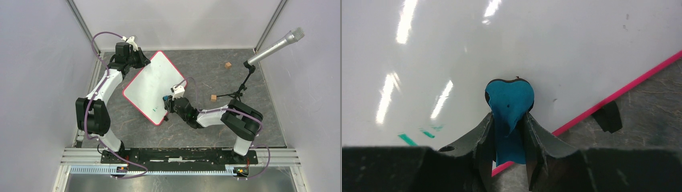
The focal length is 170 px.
**What's the depth to pixel (630, 29)? Tell me briefly.**
Around 15.1 cm.

**Length of the straight line joining the blue eraser at (509, 100) and pixel (578, 60)? Tell me briefly.**
Around 7.5 cm.

**Is pixel (547, 42) out past 11 cm from the camera? Write 1 for yes and 0 for no.**
1

**Estimate how far from the lens the board at (502, 44) is. Answer in a sentence.**
It's 14.9 cm away.

